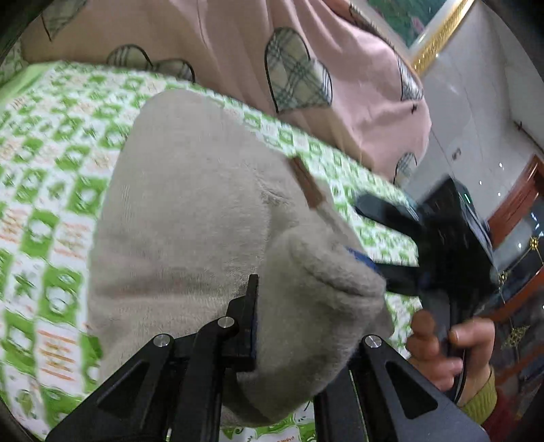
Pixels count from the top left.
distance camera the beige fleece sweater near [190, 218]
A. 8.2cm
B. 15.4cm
B
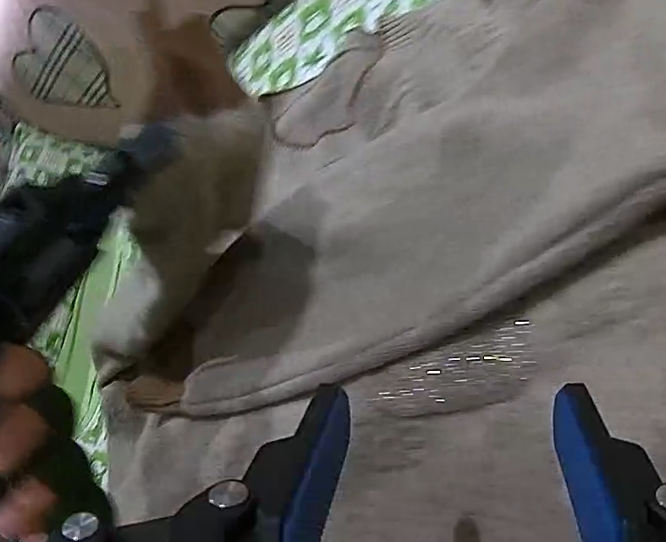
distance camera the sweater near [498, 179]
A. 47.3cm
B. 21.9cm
B
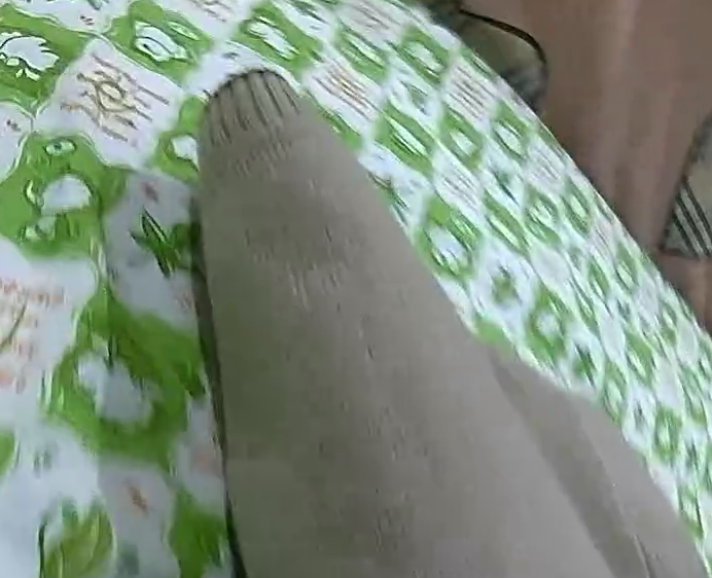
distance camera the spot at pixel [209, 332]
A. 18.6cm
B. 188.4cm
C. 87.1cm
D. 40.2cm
A
